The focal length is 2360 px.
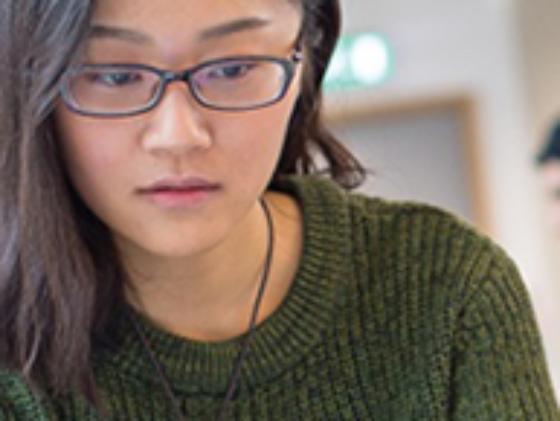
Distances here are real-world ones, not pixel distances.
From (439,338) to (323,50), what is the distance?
0.67 feet

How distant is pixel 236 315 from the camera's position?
4.43ft

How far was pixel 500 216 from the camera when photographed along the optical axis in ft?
29.3

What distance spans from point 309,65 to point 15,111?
23 cm

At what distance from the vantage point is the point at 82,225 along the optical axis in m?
1.31

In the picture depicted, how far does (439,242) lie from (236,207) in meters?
0.17

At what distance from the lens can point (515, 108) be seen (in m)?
8.86

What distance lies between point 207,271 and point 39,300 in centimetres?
13

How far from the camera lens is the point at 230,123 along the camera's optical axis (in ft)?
4.03

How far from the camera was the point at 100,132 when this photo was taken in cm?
124

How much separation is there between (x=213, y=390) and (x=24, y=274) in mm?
134

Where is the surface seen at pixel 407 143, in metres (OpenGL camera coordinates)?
(0.48, 0.25, -9.01)

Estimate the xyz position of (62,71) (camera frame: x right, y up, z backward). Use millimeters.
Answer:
(-106, 69, -1207)

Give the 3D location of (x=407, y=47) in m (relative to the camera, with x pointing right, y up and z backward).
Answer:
(0.48, 0.61, -8.92)

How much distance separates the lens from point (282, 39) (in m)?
1.25

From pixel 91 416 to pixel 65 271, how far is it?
0.08m

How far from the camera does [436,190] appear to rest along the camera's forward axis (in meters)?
9.03

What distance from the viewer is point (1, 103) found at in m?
1.25
